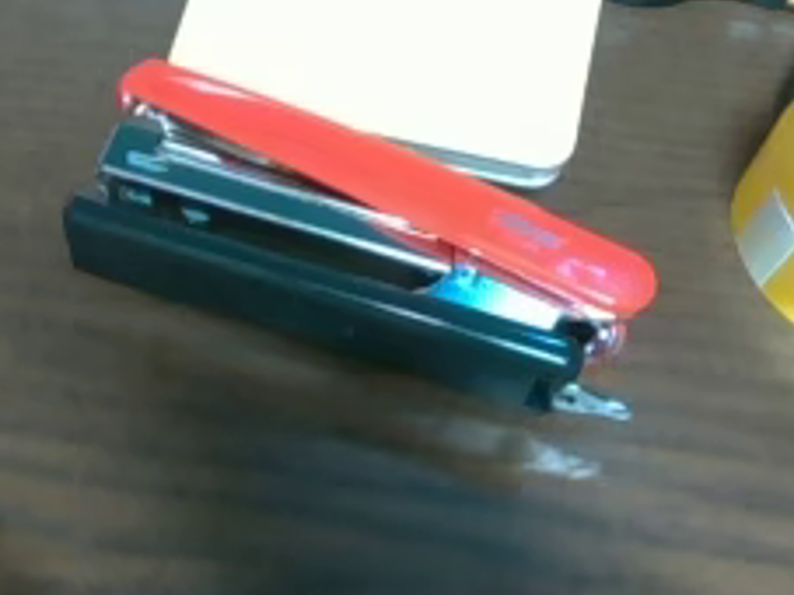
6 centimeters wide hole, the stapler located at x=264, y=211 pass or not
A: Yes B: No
A: Yes
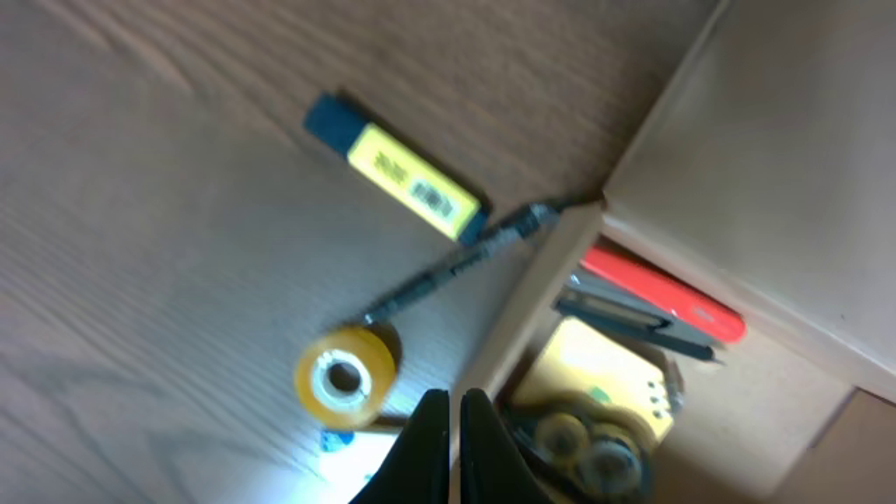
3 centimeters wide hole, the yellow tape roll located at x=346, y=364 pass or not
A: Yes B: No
B: No
